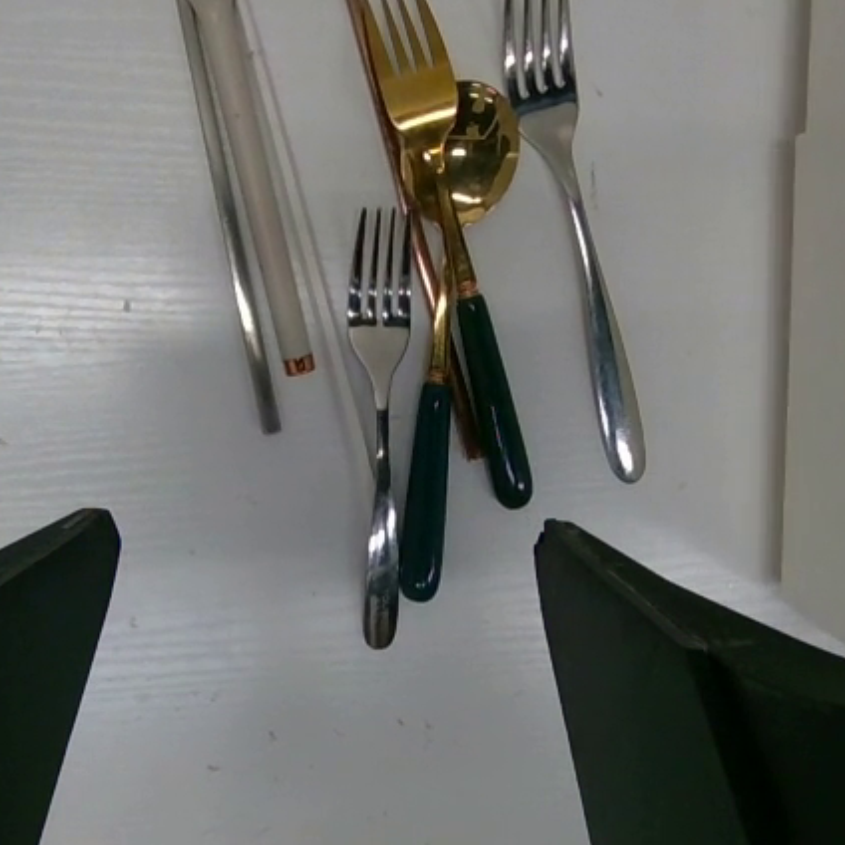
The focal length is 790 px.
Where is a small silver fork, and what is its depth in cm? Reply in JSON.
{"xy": [381, 268], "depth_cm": 27.8}
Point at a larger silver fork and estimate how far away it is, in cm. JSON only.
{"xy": [541, 80], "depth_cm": 27.4}
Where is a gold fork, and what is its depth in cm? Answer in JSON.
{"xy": [413, 74], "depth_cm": 25.6}
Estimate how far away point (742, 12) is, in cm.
28.3
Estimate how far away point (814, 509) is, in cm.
30.1
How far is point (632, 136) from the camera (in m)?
0.285
